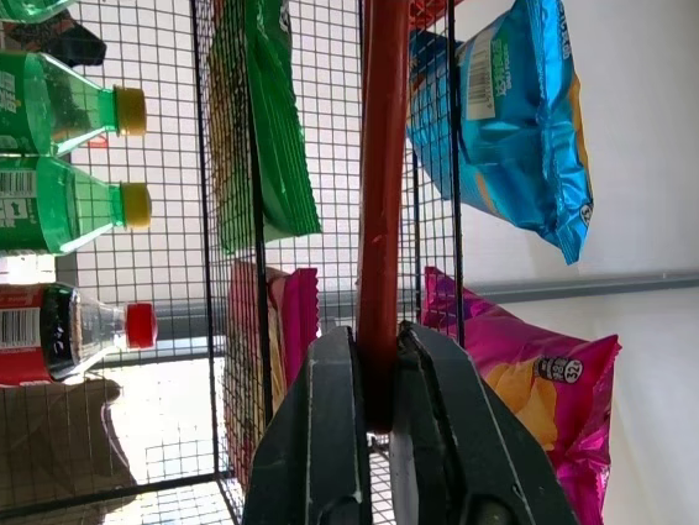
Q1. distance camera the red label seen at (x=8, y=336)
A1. ~263 mm

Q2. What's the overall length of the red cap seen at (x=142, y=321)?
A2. ~28 mm

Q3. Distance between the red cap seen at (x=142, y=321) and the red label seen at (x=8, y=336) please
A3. ~71 mm

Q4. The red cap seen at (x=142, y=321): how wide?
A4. ~18 mm

